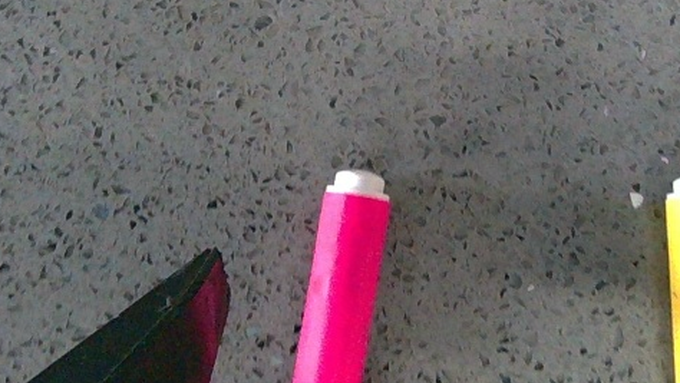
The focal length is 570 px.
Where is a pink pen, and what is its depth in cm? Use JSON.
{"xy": [356, 205], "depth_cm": 12.8}
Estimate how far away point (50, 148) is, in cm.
14.2
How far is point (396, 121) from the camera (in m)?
0.14
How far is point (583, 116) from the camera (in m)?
0.15
